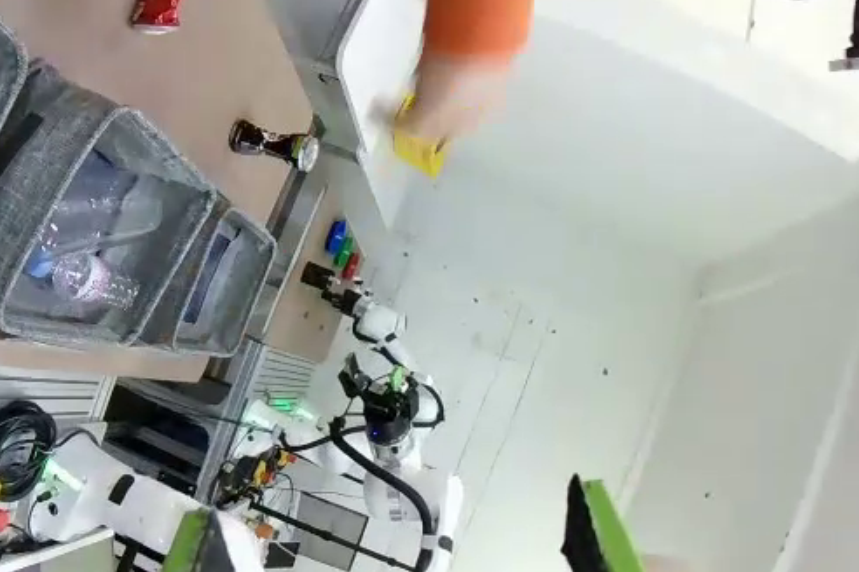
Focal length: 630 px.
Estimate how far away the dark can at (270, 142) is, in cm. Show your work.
Physical size ≈ 14.3 cm
Edge pixels: (230, 131), (318, 156)
Size in the image = √((318 − 230)² + (156 − 131)²) = 91 px
Distance from the camera = focal length × physical size / size in the image = 630 × 14.3 / 91 = 99.0 cm
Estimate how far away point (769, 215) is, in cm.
247.4
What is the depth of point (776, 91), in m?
1.816
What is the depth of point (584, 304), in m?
3.570
